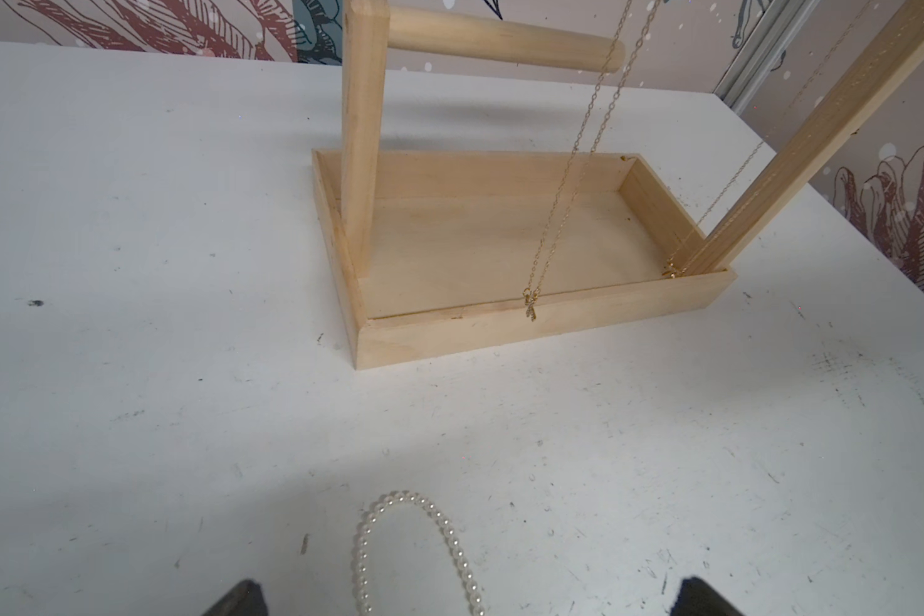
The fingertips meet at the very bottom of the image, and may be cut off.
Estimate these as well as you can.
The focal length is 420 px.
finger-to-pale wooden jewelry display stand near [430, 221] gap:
28.6 cm
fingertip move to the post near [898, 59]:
right: 22.5 cm, up: 11.9 cm, forward: 19.9 cm
